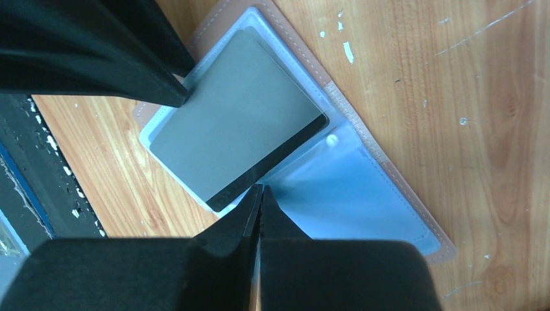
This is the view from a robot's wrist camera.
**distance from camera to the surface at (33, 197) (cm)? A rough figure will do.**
I'd say 24 centimeters.

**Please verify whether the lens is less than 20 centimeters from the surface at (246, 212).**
Yep.

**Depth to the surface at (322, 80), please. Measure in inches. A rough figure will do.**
That's 5 inches.

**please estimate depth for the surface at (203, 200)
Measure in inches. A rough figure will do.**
About 6 inches from the camera.

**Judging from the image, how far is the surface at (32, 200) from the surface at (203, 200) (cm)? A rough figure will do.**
The distance is about 19 centimeters.

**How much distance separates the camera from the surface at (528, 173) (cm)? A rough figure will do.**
Roughly 11 centimeters.

